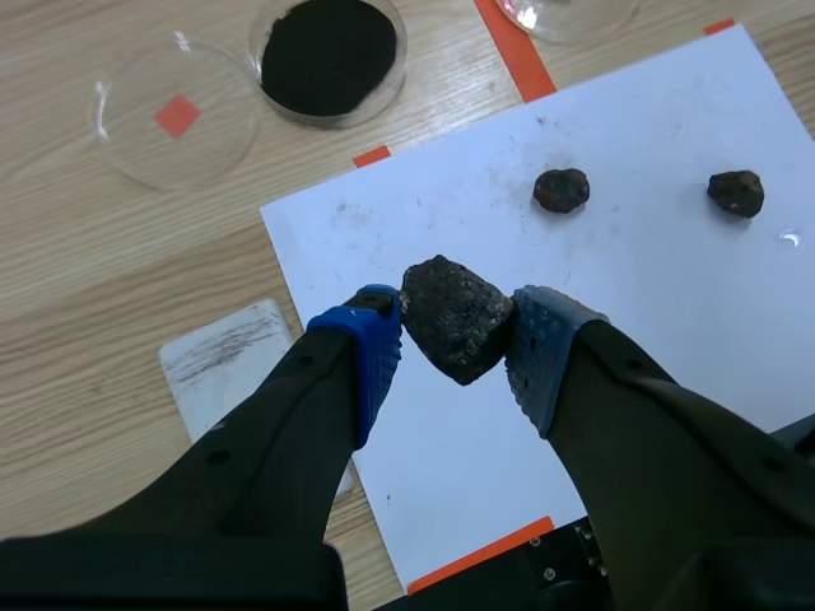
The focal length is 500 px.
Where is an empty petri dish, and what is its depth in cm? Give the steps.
Location: (171, 115)
Edge pixels: (107, 158), (246, 74)
Span in pixels = sqrt((246 - 107)^2 + (158 - 74)^2) = 162 px
Real span ≈ 9.2 cm
Depth = focal length * real span / span in pixels = 500 * 9.2 / 162 = 28.4 cm
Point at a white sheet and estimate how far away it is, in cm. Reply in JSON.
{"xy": [637, 293], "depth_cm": 25.4}
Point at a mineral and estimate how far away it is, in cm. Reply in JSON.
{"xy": [452, 312], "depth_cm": 13.8}
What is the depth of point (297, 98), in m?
0.279
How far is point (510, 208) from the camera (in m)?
0.261
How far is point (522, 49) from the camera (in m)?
0.280
